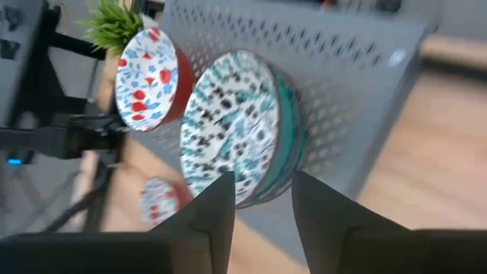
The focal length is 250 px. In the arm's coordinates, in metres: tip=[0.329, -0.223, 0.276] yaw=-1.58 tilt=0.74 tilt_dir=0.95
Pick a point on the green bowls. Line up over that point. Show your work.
Green bowls: pixel (237, 130)
Spot straight below the gripper: (343, 164)
Gap right in the image ≈ -0.083 m
Gap up in the image ≈ 0.030 m
Image right, in the arm's axes = (cos(yaw), sin(yaw)) = (cos(-1.58), sin(-1.58)) = (-0.009, -1.000)
Image up, in the arm's axes = (-sin(yaw), cos(yaw)) = (1.000, -0.009)
Move = gap right * image right + gap up * image up = -0.083 * (-0.009, -1.000) + 0.030 * (1.000, -0.009) = (0.031, 0.083) m
Goal = tip + move = (0.329, -0.223) + (0.031, 0.083) = (0.360, -0.140) m
Length of the move = sqrt(0.031^2 + 0.083^2) = 0.089 m
Already lined up (within 0.02 m)? 0.089 >= 0.02, so no
